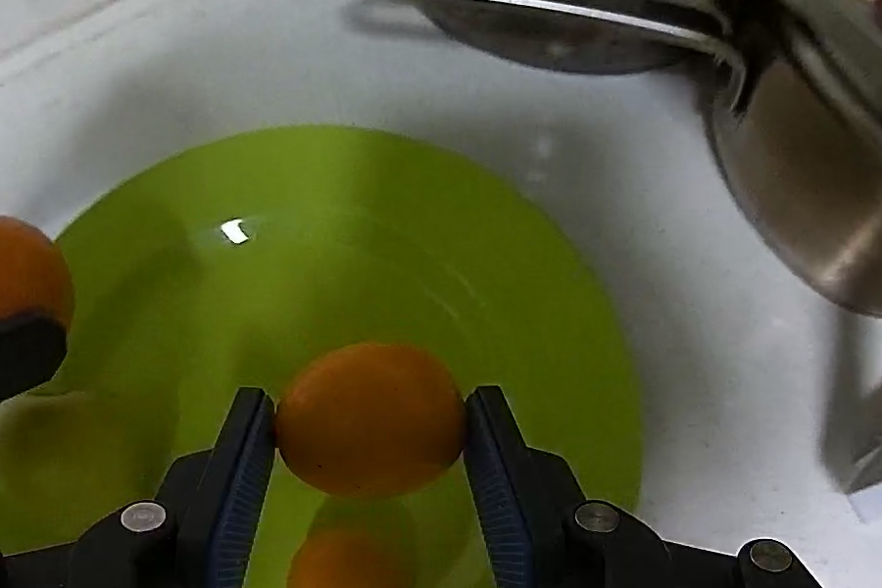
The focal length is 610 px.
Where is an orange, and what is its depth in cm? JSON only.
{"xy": [367, 421], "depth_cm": 10.6}
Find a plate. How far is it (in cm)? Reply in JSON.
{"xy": [253, 253], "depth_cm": 21.6}
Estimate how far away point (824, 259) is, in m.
0.173
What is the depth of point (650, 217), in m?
0.213
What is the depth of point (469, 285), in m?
0.194
